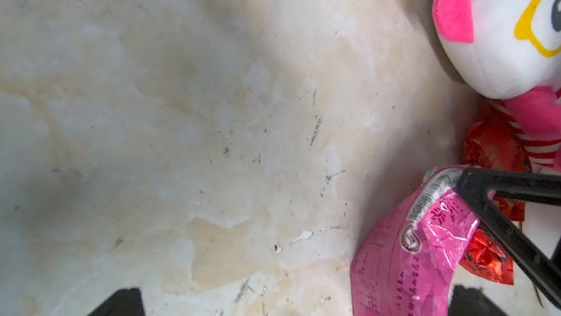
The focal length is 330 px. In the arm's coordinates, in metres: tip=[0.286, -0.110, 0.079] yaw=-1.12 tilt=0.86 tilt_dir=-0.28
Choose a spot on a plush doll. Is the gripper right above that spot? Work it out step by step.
Plush doll: at (513, 32)
Where the gripper would land: (212, 254)
Gap right in the image ≈ 0.154 m
Gap up in the image ≈ 0.110 m
Image right, in the arm's axes = (cos(yaw), sin(yaw)) = (cos(-1.12), sin(-1.12)) = (0.436, -0.900)
Image up, in the arm's axes = (-sin(yaw), cos(yaw)) = (0.900, 0.436)
Move = gap right × image right + gap up × image up = 0.154 × (0.436, -0.900) + 0.110 × (0.900, 0.436) = (0.166, -0.091) m
Target = tip + move = (0.286, -0.110) + (0.166, -0.091) = (0.452, -0.201) m
Length of the move = √(0.166² + (-0.091)²) = 0.189 m
Lined up (within 0.02 m)? 0.189 ≥ 0.02, so no
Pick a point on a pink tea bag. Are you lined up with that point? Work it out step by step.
Pink tea bag: at (412, 250)
Where the gripper would land: (212, 254)
Gap right in the image ≈ 0.090 m
Gap up in the image ≈ -0.005 m
Image right, in the arm's axes = (cos(yaw), sin(yaw)) = (cos(-1.12), sin(-1.12)) = (0.436, -0.900)
Image up, in the arm's axes = (-sin(yaw), cos(yaw)) = (0.900, 0.436)
Move = gap right × image right + gap up × image up = 0.090 × (0.436, -0.900) + (-0.005) × (0.900, 0.436) = (0.035, -0.083) m
Target = tip + move = (0.286, -0.110) + (0.035, -0.083) = (0.321, -0.193) m
Length of the move = √(0.035² + (-0.083)²) = 0.090 m
Lined up (within 0.02 m)? 0.090 ≥ 0.02, so no
